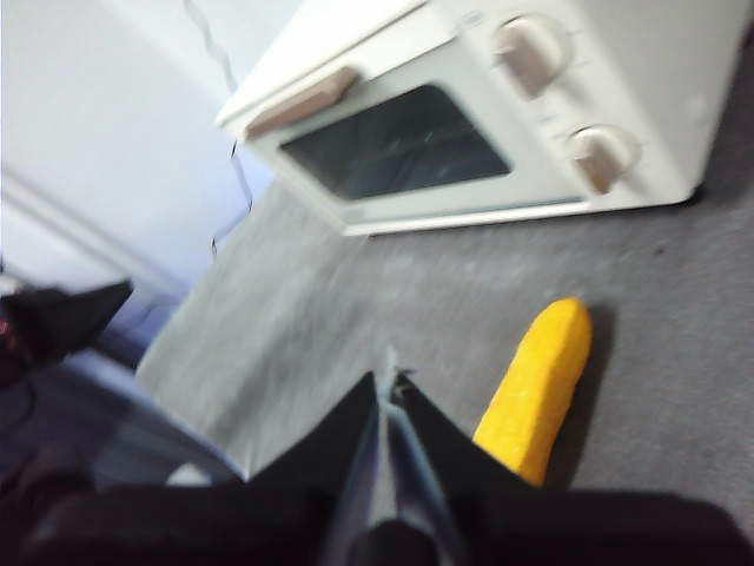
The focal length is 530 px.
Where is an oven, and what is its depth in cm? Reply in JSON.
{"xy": [471, 131], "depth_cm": 33.0}
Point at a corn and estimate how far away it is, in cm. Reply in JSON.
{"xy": [536, 390], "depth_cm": 29.4}
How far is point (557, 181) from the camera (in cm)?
33.3
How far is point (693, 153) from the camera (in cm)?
29.4
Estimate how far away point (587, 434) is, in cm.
29.5
